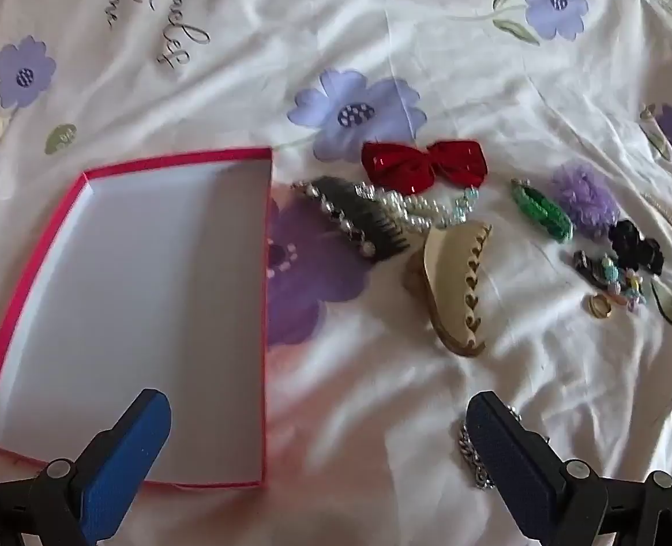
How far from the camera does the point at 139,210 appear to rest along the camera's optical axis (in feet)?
0.958

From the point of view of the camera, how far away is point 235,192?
306mm

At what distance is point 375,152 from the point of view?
327 millimetres

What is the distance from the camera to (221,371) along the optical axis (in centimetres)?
20.4

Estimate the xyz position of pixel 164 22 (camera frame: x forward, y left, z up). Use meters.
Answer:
(0.358, 0.230, 0.353)

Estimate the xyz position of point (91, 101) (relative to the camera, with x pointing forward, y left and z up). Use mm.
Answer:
(372, 341, 250)

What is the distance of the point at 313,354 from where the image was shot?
0.714 feet

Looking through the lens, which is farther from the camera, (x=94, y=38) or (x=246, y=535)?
(x=94, y=38)

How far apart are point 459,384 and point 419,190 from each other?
0.180 metres

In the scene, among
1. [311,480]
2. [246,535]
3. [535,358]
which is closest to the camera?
[246,535]

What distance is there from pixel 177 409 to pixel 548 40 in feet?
2.435

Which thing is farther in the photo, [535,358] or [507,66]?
[507,66]

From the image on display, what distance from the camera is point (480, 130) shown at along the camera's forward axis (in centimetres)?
37.2

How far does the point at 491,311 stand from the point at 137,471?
230mm

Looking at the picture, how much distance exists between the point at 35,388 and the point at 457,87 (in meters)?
0.555

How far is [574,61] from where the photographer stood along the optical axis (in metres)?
0.456

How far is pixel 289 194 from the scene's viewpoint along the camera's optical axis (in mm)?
318

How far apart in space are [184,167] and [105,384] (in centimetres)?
21.9

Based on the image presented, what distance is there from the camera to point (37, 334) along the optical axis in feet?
0.671

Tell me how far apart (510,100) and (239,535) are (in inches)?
21.36

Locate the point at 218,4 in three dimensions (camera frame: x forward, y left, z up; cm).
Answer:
(35.9, 15.1, 36.7)

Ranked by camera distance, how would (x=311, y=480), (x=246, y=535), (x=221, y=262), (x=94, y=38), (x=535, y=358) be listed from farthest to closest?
(x=94, y=38) > (x=221, y=262) > (x=535, y=358) > (x=311, y=480) > (x=246, y=535)

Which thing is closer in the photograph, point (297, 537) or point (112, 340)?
point (297, 537)
